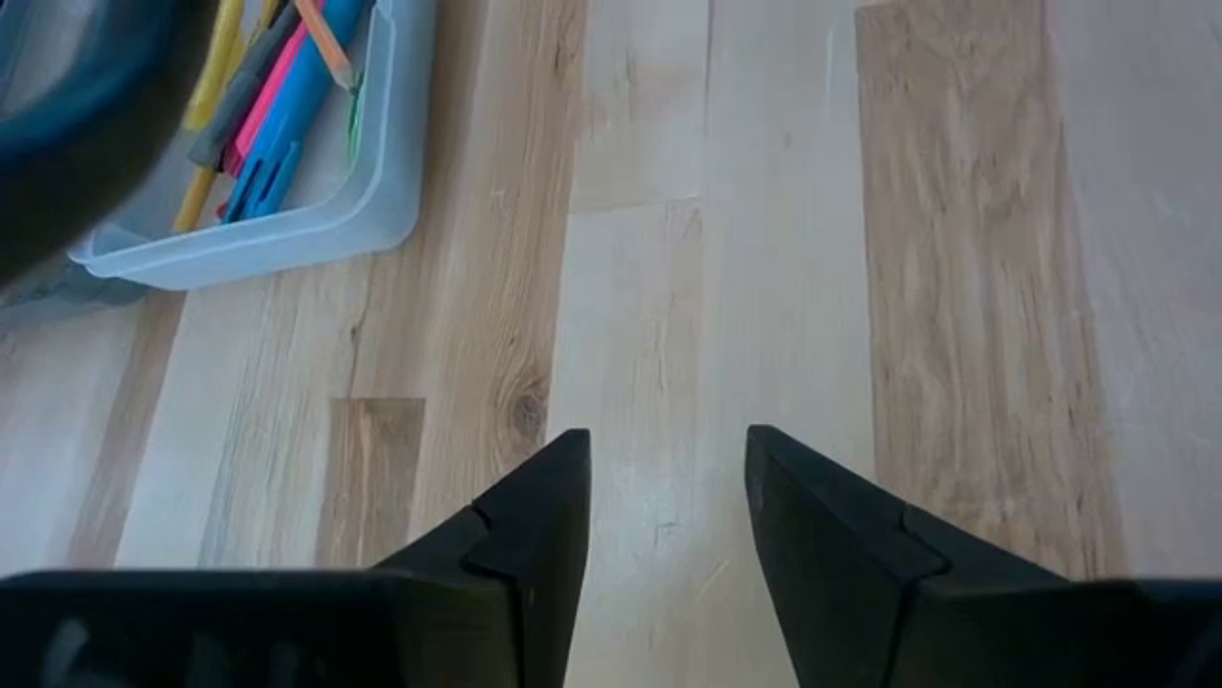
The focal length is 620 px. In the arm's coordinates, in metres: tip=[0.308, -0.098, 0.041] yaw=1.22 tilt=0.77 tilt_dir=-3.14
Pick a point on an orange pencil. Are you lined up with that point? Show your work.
Orange pencil: at (340, 67)
Spot straight below the gripper: (724, 494)
Error right in the image: about -0.131 m
Error up in the image: about 0.162 m
Image right, in the arm's axes = (cos(yaw), sin(yaw)) = (cos(1.22), sin(1.22)) = (0.344, 0.939)
Image up, in the arm's axes = (-sin(yaw), cos(yaw)) = (-0.939, 0.344)
Move = error right * image right + error up * image up = -0.131 * (0.344, 0.939) + 0.162 * (-0.939, 0.344) = (-0.197, -0.067) m
Target = tip + move = (0.308, -0.098) + (-0.197, -0.067) = (0.111, -0.165) m
Distance to move = sqrt((-0.197)^2 + (-0.067)^2) = 0.208 m
Lined up (within 0.02 m)? 0.208 >= 0.02, so no
